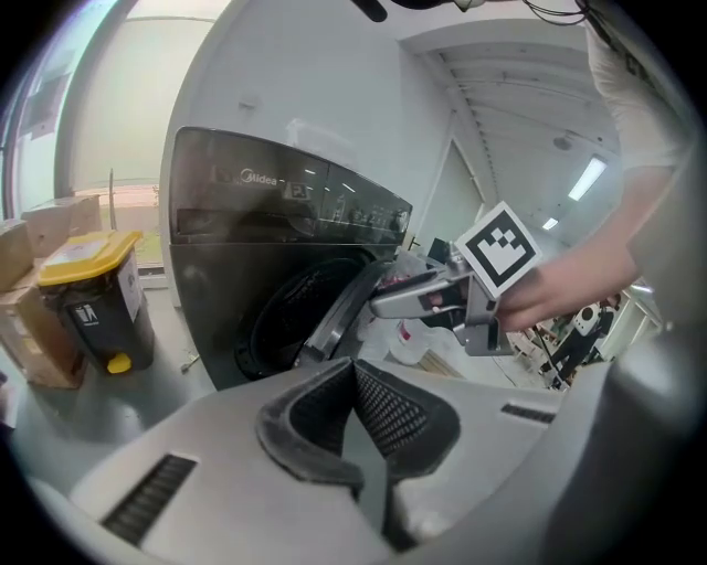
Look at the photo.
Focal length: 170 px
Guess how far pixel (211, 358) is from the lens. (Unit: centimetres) 24.3 cm from the camera.
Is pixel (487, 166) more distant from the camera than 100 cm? Yes
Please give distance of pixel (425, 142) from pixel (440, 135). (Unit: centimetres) Just about 37.1 cm.
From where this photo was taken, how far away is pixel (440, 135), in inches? It's 58.7 in away.
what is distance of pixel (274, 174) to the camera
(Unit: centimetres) Somewhere near 19.0 cm.
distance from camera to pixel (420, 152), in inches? Roughly 57.1 in from the viewpoint.
